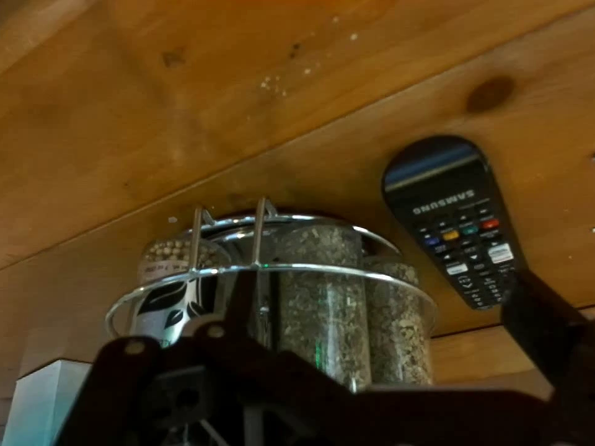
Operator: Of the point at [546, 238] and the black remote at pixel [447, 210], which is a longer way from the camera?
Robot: point at [546, 238]
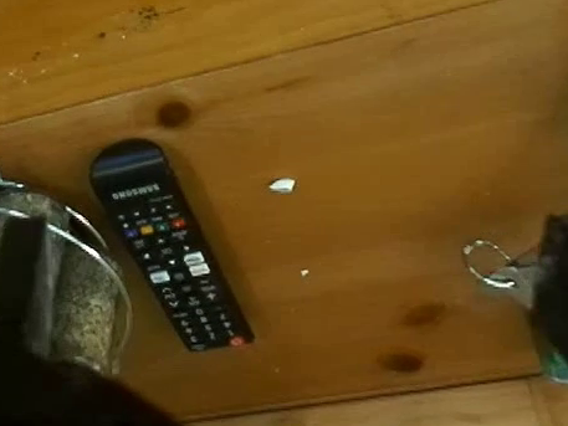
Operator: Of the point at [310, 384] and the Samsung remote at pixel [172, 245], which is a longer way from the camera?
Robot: point at [310, 384]
